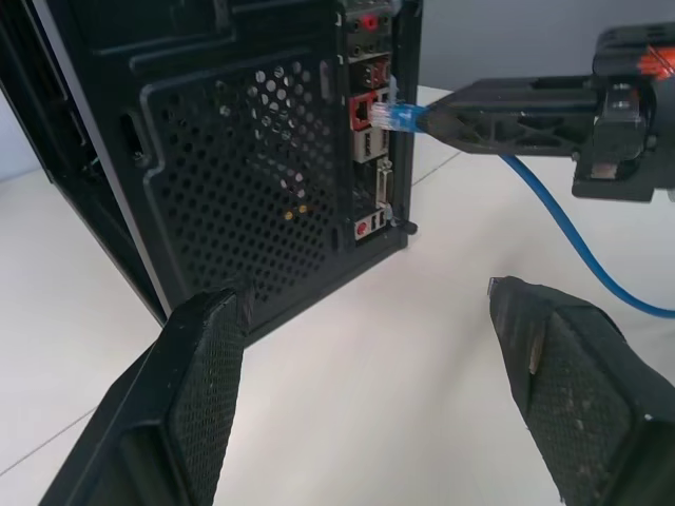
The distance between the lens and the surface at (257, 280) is 24.5 centimeters.
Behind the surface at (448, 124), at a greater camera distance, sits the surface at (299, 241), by 6.8 centimeters.
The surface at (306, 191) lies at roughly 23.8 centimeters from the camera.
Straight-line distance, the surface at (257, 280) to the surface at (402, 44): 15.9 centimeters.
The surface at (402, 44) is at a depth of 23.5 centimeters.
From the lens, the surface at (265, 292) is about 25.4 centimeters away.
